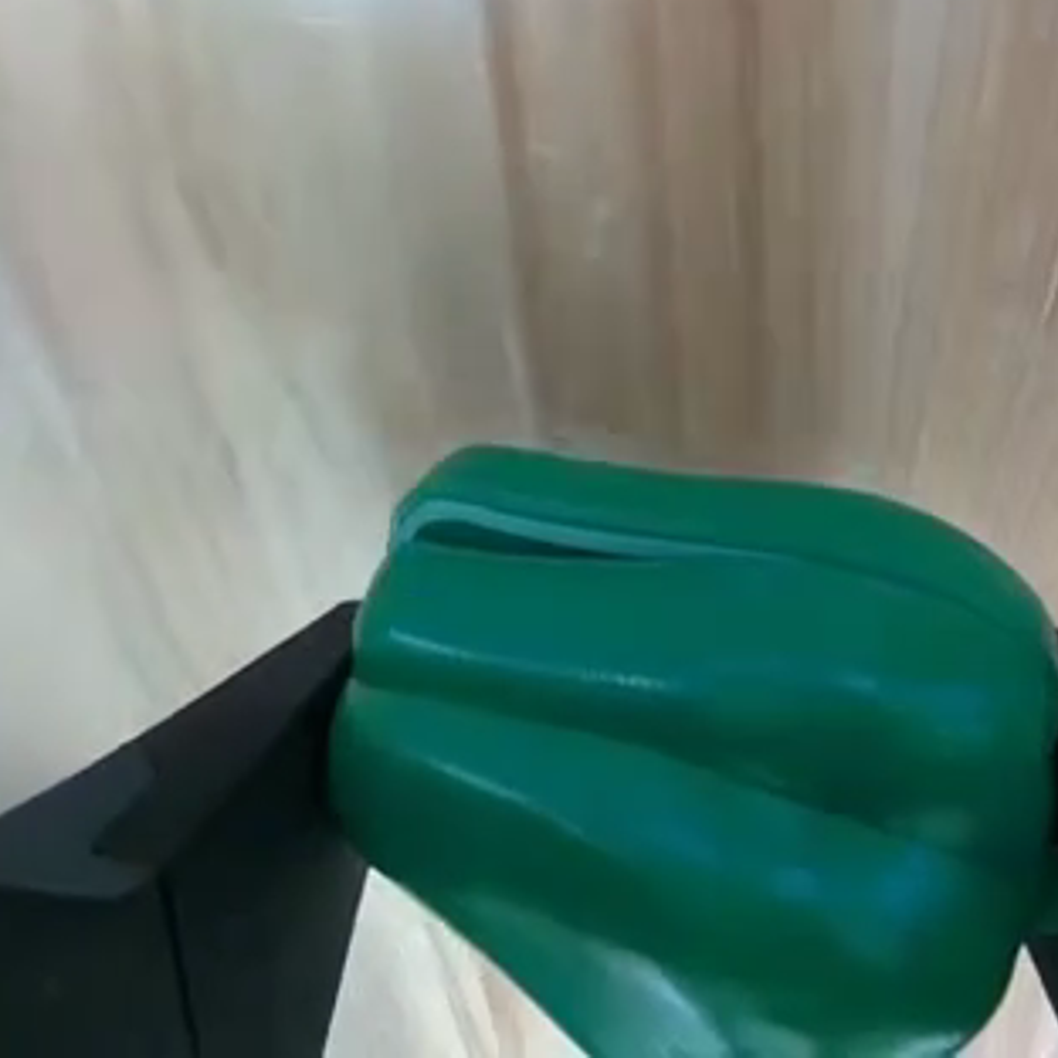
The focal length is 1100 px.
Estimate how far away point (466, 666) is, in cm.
7.9
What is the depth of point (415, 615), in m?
0.082
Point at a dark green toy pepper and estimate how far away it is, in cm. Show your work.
Pixel: (707, 727)
Edges: (335, 725), (1052, 813)
Span in pixels = sqrt((1052 - 335)^2 + (813 - 725)^2) = 722 px
Physical span: about 5.1 cm
Distance from the camera = focal length * physical span / span in pixels = 1100 * 5.1 / 722 = 7.8 cm
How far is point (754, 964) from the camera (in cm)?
7.1
